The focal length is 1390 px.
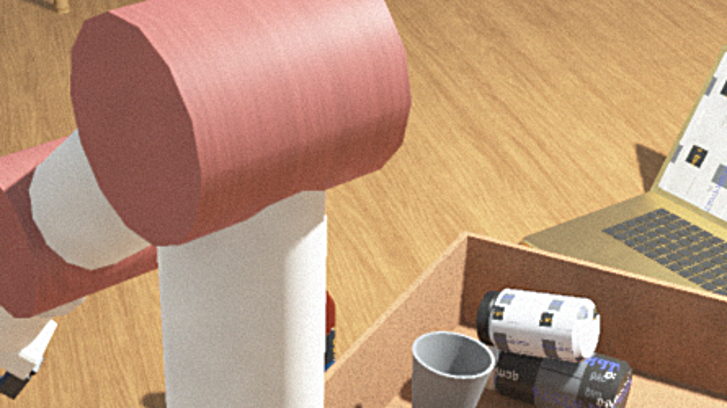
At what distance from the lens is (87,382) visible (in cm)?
155.9

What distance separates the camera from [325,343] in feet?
4.75

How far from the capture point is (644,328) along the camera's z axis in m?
1.57

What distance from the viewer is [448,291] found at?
1.61 metres

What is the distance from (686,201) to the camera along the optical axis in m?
1.92

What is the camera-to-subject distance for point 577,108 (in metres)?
2.24

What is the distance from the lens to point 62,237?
2.788 feet

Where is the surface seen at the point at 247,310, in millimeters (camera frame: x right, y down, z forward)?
(-55, 51, 662)

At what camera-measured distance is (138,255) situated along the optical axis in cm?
93.6

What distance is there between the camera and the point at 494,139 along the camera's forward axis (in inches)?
84.17
